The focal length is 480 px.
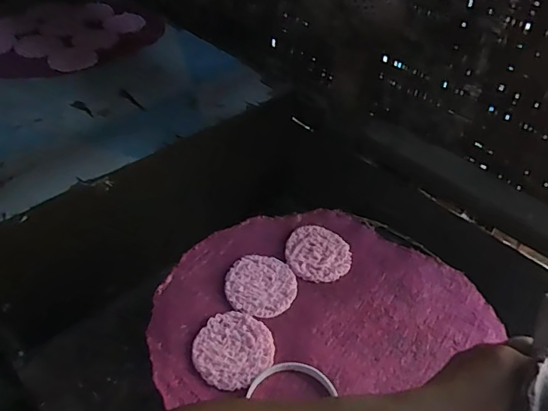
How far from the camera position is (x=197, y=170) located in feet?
2.500

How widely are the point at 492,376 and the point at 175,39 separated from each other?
84.8 centimetres

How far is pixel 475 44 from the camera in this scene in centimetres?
77.1

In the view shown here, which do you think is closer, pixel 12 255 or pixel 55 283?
pixel 12 255

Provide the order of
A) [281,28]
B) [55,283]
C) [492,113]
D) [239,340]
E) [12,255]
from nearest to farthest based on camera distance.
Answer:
[239,340] → [12,255] → [55,283] → [492,113] → [281,28]

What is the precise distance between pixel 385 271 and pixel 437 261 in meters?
0.065

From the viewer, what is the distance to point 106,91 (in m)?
0.773

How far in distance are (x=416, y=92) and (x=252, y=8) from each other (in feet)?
1.478

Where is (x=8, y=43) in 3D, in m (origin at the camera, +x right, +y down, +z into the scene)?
(-0.473, -0.289, 0.860)

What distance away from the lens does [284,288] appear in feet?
1.786

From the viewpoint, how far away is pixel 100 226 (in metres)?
0.691

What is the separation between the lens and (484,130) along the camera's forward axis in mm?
824

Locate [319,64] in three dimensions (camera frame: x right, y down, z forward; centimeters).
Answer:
(9.7, -30.0, 102.8)

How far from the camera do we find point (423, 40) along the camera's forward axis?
32.89 inches

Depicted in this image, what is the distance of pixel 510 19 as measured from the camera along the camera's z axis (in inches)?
28.31

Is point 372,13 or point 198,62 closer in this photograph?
point 372,13

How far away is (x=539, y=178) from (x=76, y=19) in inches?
35.96

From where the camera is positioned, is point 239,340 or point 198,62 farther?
point 198,62

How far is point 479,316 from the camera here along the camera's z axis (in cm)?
52.4

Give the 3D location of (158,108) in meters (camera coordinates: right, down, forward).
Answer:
(-0.183, -0.154, 0.767)

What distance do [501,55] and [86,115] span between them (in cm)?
64.5

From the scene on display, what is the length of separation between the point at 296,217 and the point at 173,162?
0.695 feet

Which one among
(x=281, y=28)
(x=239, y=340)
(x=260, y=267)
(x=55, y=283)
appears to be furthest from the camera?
(x=281, y=28)
